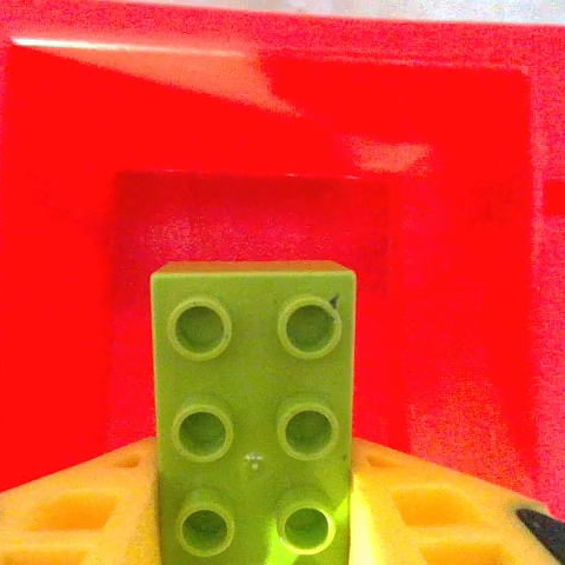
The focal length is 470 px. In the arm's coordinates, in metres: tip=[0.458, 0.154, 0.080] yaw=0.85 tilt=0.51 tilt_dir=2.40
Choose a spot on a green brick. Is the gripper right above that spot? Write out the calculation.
Green brick: at (250, 390)
Going straight down, the gripper lands at: (251, 462)
Gap right in the picture ~ 0.000 m
Gap up in the picture ~ 0.017 m
Picture right, in the arm's axes = (cos(yaw), sin(yaw)) = (cos(0.85), sin(0.85)) = (0.660, 0.751)
Picture up, in the arm's axes = (-sin(yaw), cos(yaw)) = (-0.751, 0.660)
Move = gap right * picture right + gap up * picture up = 0.000 * (0.660, 0.751) + 0.017 * (-0.751, 0.660) = (-0.013, 0.011) m
Goal = tip + move = (0.458, 0.154) + (-0.013, 0.011) = (0.445, 0.165) m
Distance to move = sqrt((-0.013)**2 + 0.011**2) = 0.017 m
Lined up (within 0.02 m)? 0.017 < 0.02, so yes
